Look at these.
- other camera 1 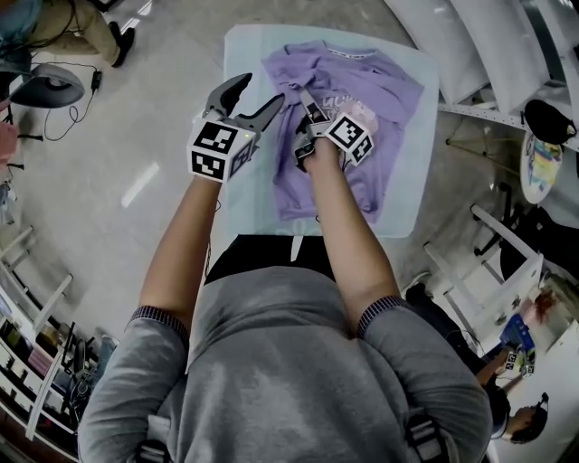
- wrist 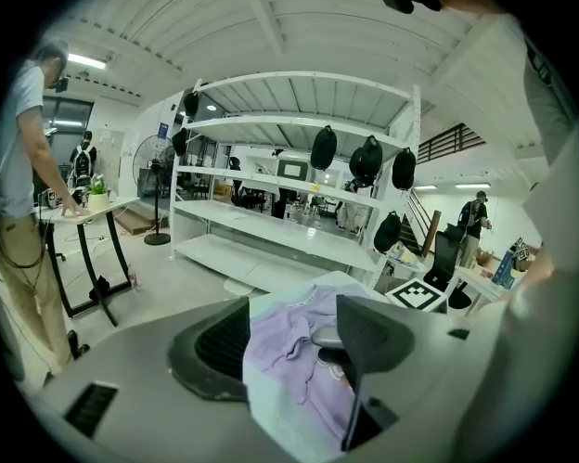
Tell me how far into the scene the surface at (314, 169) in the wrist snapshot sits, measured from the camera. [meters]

1.056 metres.

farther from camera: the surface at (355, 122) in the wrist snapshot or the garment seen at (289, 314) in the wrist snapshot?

The surface at (355, 122) in the wrist snapshot.

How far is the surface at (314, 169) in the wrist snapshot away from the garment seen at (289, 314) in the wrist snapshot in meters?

1.040 metres.

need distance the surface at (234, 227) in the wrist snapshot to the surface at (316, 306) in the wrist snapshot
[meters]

0.887 metres.

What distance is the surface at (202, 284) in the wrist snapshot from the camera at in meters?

1.131 metres.

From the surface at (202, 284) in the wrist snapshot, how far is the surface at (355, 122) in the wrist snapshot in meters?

2.177 metres.

